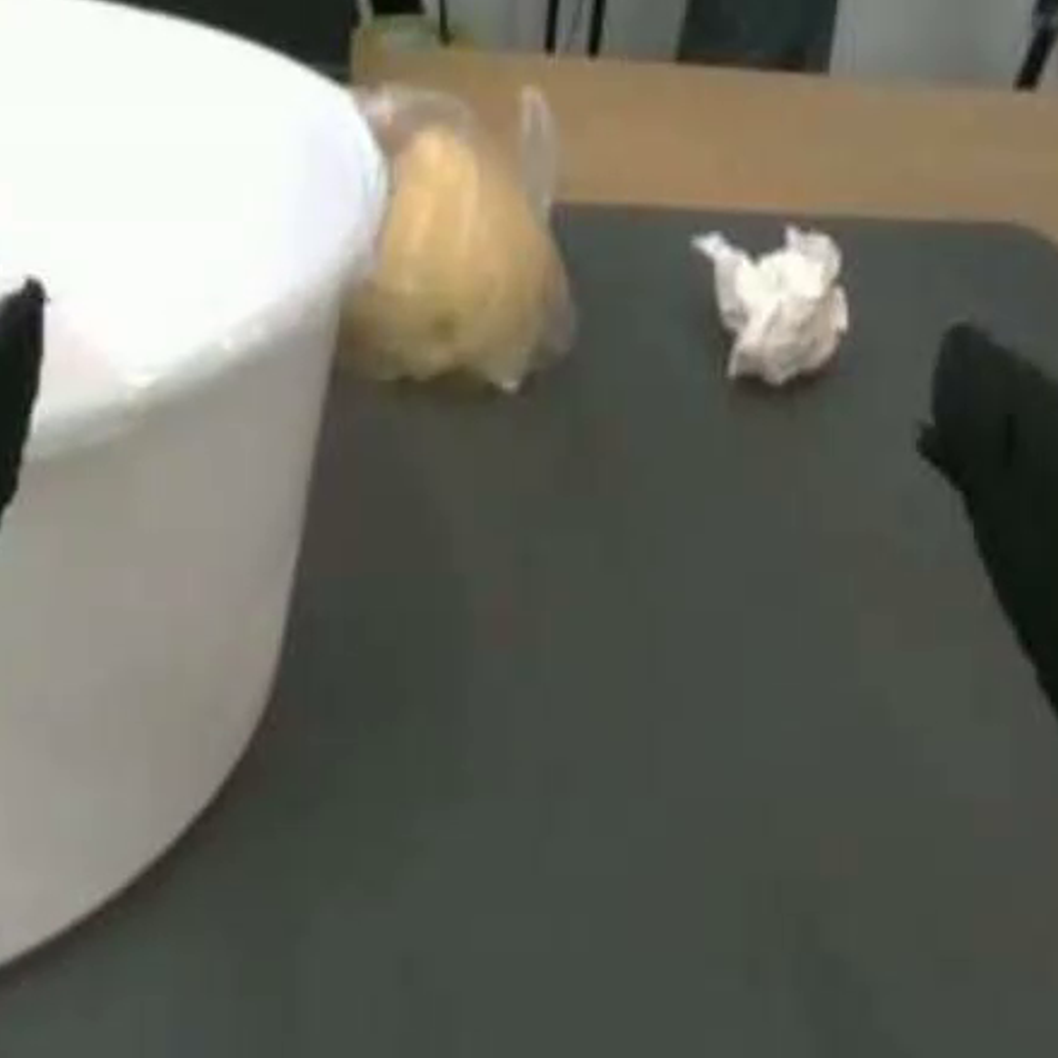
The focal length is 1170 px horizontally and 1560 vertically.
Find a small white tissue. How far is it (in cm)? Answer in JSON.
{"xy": [785, 299], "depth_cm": 39.6}
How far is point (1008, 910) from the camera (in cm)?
23.1
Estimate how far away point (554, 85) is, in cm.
72.0
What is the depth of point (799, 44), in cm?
226.9
